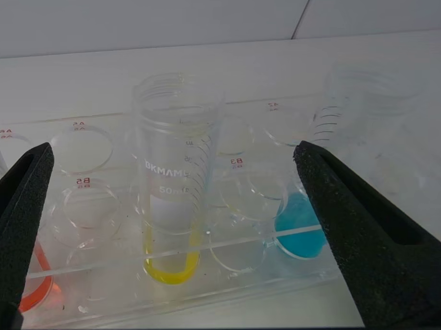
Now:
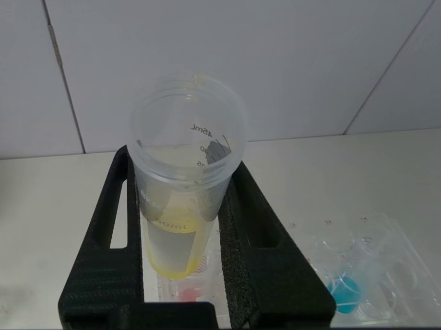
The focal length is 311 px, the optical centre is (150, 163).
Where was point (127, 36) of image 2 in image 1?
out of view
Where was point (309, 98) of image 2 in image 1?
out of view
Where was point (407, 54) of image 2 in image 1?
out of view
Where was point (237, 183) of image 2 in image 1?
on the gripper
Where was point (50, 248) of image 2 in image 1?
out of view
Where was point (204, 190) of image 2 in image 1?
moved
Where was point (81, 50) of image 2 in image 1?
out of view
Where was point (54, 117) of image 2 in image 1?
out of view
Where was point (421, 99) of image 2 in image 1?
out of view
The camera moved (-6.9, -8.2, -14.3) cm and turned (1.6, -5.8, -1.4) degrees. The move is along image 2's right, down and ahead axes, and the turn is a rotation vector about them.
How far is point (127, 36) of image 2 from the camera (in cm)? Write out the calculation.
In image 1: out of view, so can't triangulate
Depth by eye ≈ 32.6 cm
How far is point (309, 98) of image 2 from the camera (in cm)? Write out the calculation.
In image 1: out of view, so can't triangulate
Depth by eye ≈ 41.3 cm
